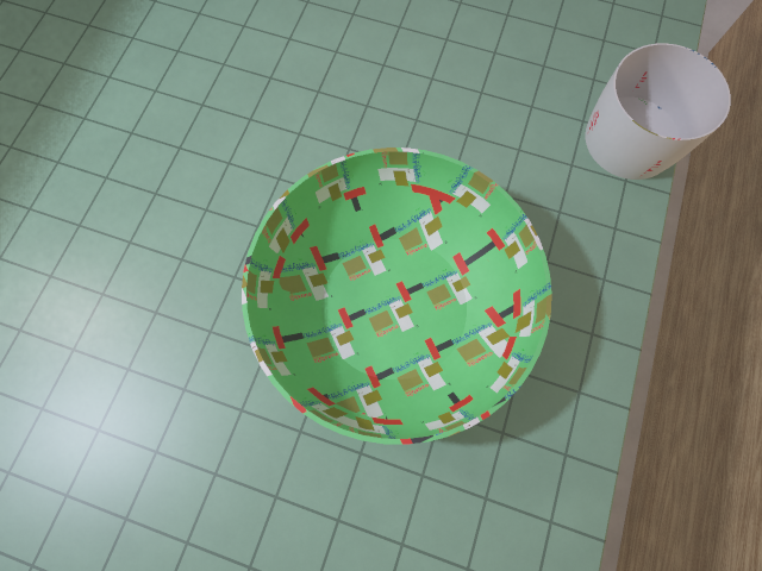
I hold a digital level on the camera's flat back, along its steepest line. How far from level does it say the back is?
17°
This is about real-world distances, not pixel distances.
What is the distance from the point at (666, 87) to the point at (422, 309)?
0.29 m
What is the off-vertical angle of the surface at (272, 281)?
32°
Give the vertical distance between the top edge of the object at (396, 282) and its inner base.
0.06 m
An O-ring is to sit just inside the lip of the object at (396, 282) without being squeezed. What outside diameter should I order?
0.20 m
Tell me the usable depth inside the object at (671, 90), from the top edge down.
0.06 m
